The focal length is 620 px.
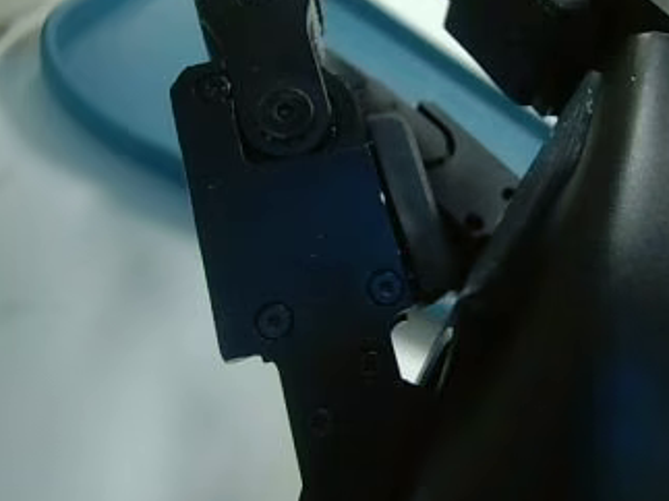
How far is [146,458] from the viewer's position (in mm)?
132

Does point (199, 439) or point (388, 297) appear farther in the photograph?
point (199, 439)

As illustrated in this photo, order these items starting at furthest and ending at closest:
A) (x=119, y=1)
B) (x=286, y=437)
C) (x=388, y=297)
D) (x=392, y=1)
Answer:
1. (x=392, y=1)
2. (x=119, y=1)
3. (x=286, y=437)
4. (x=388, y=297)

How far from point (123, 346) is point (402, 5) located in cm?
27.2

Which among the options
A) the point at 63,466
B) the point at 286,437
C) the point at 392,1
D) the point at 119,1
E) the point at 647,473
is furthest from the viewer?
the point at 392,1

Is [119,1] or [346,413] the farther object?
[119,1]

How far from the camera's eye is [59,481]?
0.12 m

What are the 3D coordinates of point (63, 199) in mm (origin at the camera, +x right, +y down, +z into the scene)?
(-63, -13, 159)

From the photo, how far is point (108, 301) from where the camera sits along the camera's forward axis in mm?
149

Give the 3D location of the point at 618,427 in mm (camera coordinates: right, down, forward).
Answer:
(23, 14, 49)

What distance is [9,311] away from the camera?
0.14 m

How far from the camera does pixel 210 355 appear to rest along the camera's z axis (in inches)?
6.08

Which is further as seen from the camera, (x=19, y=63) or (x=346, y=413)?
(x=19, y=63)

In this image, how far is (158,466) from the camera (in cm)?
13.2

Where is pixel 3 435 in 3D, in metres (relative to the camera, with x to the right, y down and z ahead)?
(-0.056, 0.031, 0.121)

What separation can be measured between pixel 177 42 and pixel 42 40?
0.05 meters

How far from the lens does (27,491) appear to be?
0.386 feet

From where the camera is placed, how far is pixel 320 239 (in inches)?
3.01

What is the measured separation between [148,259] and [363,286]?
0.320 feet

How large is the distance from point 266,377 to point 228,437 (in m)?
0.02

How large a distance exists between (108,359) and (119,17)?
0.12 metres

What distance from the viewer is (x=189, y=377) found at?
14.8cm

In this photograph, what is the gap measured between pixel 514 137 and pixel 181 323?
0.20 m
